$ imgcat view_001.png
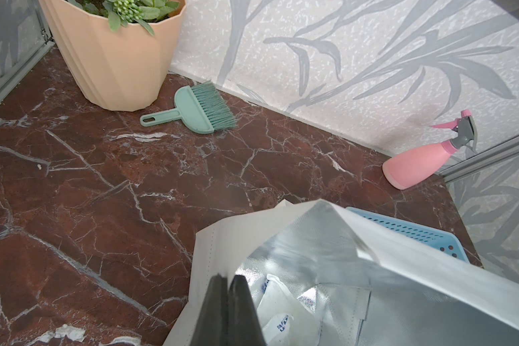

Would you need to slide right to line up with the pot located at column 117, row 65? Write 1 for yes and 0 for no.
0
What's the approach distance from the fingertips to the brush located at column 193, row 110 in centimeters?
41.0 cm
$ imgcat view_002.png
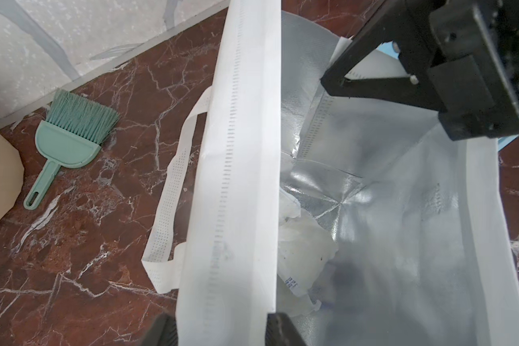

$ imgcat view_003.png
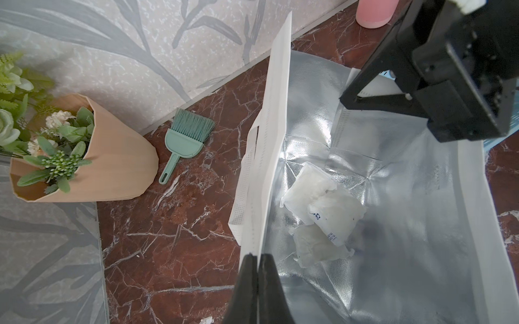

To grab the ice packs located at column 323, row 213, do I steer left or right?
right
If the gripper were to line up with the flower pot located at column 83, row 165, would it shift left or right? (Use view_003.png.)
left
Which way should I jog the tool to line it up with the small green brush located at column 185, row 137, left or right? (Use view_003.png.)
left
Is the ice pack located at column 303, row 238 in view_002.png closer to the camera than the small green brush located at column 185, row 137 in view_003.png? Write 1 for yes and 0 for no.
1
